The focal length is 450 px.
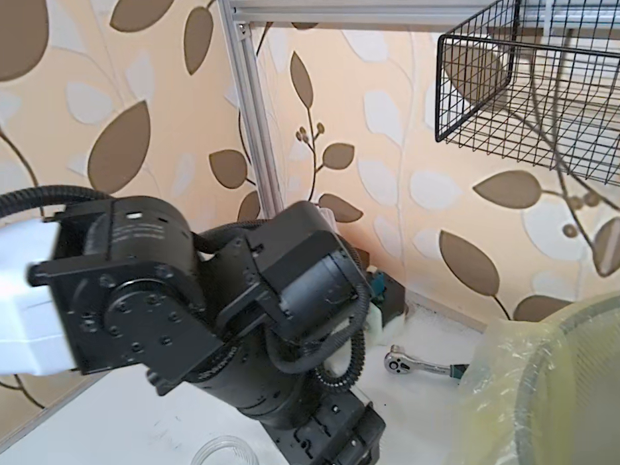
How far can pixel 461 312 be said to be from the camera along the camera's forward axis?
728 mm

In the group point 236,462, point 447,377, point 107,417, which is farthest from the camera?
point 107,417

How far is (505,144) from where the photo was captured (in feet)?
1.856

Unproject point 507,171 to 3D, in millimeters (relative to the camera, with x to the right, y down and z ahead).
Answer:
(249, -69, 584)

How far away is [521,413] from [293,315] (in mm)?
142

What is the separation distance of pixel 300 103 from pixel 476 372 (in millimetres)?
596

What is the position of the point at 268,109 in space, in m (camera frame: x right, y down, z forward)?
(-0.081, -0.214, 0.866)

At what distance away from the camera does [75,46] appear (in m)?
0.640

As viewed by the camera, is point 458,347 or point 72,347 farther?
point 458,347

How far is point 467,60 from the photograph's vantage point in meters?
0.540

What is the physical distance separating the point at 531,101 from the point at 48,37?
2.038 feet

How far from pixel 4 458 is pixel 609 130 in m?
0.873

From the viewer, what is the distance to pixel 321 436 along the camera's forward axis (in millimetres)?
313

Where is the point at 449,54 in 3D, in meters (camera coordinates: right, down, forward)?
(0.164, -0.194, 0.553)

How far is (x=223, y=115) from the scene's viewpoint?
2.820 feet

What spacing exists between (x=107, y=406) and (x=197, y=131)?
0.469 m

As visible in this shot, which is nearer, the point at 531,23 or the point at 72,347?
the point at 72,347

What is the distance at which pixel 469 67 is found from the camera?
21.41 inches

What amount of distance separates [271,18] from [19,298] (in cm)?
63.5

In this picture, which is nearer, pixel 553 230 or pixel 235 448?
pixel 235 448

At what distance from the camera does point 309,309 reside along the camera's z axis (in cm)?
24.3

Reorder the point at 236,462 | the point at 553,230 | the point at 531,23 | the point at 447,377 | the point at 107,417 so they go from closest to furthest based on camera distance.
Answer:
the point at 531,23, the point at 236,462, the point at 553,230, the point at 447,377, the point at 107,417

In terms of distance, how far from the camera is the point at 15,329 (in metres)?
0.198
